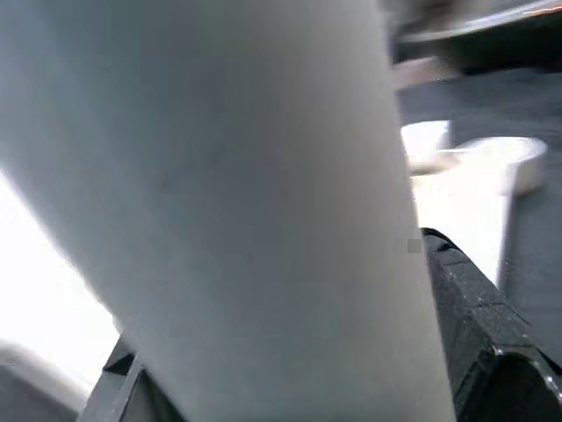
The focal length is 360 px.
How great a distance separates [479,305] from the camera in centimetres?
6.5

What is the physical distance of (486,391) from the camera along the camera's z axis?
0.060m

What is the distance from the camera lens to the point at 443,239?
8.3 cm

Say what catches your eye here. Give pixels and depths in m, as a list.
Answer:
- leg (247, 194): 0.046 m

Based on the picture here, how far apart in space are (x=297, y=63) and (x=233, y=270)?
0.094ft

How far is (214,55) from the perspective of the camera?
0.040 metres

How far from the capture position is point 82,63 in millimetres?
40

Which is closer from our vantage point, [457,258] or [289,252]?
[289,252]

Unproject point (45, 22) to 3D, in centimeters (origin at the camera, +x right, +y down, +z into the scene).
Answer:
(-2.6, -2.0, 3.8)

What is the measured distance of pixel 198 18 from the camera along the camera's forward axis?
0.127 feet

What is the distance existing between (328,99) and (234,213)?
0.76 inches

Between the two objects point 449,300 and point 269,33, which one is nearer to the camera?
point 269,33

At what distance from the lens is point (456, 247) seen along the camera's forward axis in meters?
0.081

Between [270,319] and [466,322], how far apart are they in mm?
37

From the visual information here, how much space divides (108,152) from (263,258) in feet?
0.080

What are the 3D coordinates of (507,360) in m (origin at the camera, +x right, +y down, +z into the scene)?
(0.037, 0.025, 0.058)

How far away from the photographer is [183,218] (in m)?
0.047
